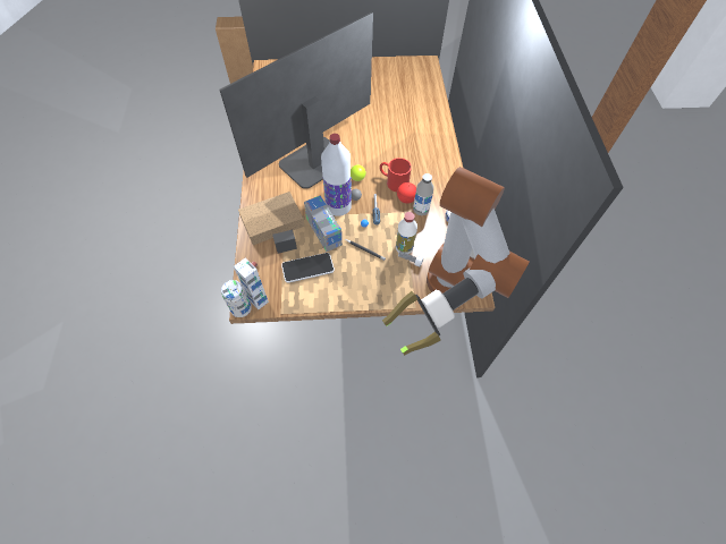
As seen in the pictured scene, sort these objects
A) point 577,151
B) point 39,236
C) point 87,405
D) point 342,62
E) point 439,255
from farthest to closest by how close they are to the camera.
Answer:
1. point 39,236
2. point 87,405
3. point 342,62
4. point 439,255
5. point 577,151

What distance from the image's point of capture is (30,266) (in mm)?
2227

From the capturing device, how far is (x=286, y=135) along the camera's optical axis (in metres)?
1.482

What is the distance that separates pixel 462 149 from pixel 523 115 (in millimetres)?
692

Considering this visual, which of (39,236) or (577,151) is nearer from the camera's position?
(577,151)

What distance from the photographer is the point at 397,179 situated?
5.130 feet

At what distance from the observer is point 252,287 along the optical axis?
4.168 feet

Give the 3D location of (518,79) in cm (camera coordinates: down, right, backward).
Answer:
(-57.2, 46.4, -137.2)

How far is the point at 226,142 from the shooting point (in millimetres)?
2667

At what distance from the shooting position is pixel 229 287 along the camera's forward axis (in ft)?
4.183

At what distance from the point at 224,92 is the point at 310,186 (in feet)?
1.561

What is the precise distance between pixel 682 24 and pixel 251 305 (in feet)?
6.678

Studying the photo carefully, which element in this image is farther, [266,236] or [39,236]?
[39,236]

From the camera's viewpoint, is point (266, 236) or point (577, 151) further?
point (266, 236)

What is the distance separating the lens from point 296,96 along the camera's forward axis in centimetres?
140.0

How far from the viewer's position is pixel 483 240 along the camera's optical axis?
1020 mm

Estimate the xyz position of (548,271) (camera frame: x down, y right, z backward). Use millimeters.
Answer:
(-2, 496, -1232)

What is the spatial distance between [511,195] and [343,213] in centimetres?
54.9

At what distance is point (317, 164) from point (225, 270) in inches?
33.58

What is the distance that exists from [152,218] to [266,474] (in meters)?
1.415

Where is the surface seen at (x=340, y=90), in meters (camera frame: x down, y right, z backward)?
(-0.599, -0.073, -1.516)

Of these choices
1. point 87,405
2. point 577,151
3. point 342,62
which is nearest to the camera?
point 577,151

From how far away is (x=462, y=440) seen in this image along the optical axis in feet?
6.047
